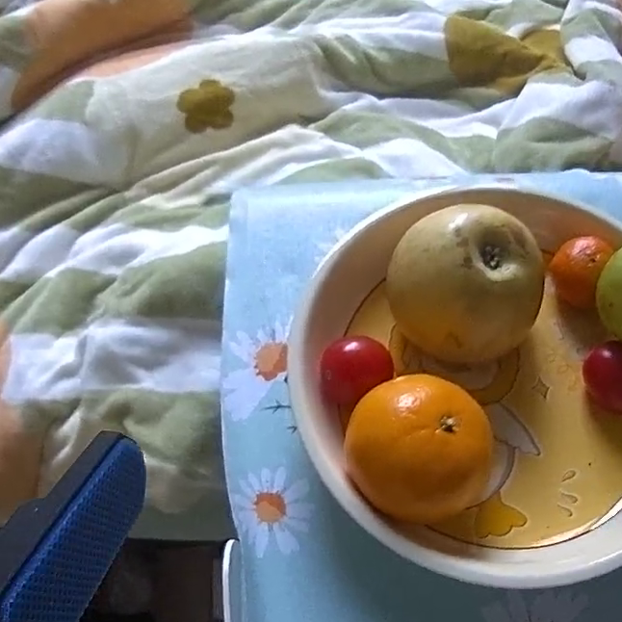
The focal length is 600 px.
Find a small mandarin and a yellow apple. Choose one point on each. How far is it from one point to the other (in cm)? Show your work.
Small mandarin: pixel (580, 271), depth ≈ 28.4 cm
Yellow apple: pixel (464, 283), depth ≈ 24.0 cm
Difference in the image plane ≈ 6.3 cm
Depth difference = 28.4 − 24.0 = 4.4 cm
Distance = √(difference in the image plane² + depth difference²) = √(6.3² + 4.4²) = 7.7 cm
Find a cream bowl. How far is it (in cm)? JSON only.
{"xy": [498, 567], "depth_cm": 20.0}
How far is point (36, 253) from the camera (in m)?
0.535
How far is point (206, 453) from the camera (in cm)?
42.5
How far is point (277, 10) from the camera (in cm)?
76.7
